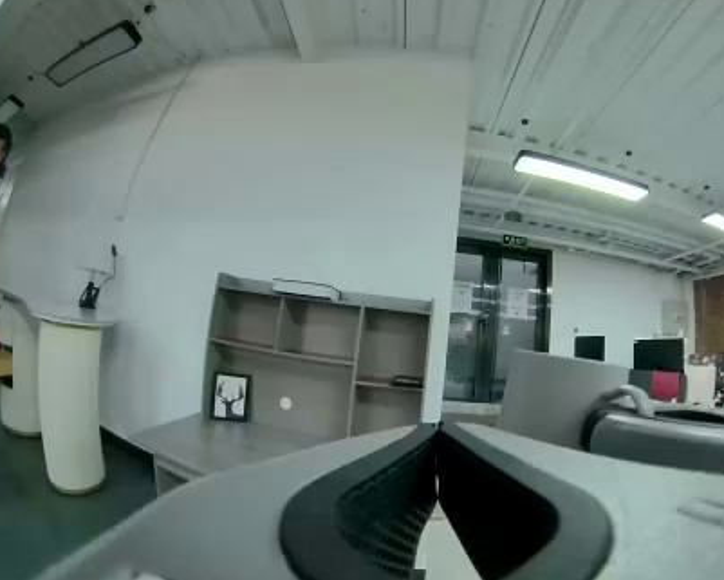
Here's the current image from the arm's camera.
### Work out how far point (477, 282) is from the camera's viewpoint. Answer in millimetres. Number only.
3474

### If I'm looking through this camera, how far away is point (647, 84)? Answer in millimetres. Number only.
903

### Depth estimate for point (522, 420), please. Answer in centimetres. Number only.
11.4

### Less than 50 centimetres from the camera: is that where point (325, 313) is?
No

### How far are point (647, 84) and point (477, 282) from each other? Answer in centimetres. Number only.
291.6

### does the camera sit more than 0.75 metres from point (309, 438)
Yes

